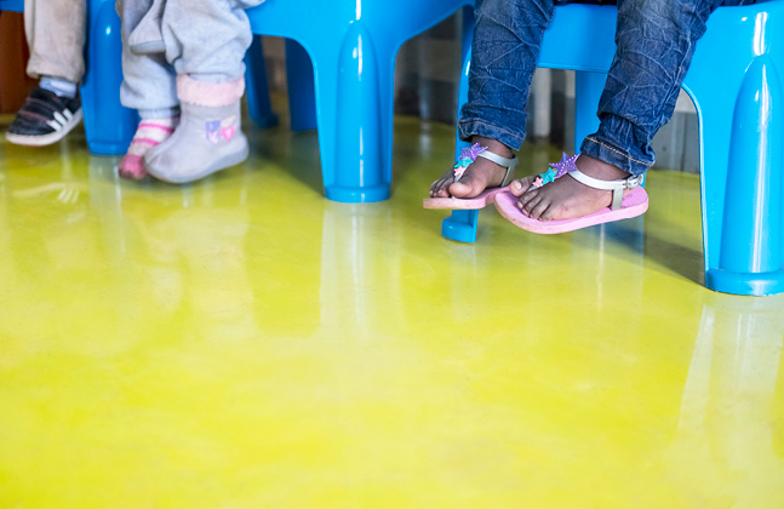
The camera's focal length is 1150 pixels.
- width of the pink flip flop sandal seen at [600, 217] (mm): 74
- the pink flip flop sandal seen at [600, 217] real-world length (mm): 157
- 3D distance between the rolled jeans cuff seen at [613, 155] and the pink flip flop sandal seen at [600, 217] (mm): 67
